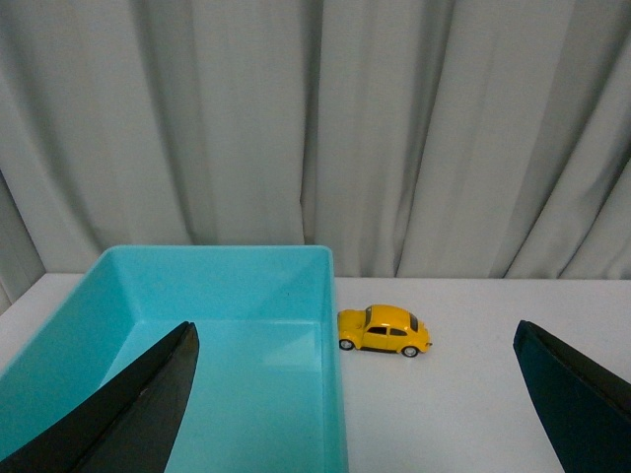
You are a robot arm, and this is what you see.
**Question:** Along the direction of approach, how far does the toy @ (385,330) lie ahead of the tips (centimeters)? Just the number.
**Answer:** 23.4

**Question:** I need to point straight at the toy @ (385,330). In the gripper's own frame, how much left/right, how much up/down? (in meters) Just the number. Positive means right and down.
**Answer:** +0.065, +0.218

